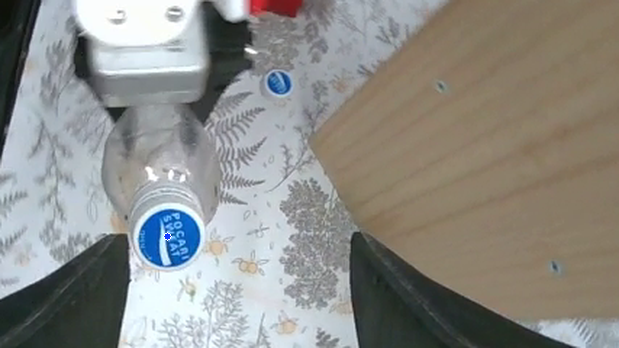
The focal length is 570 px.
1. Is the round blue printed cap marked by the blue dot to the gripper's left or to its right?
left
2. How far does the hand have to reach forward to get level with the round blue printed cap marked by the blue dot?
44 millimetres
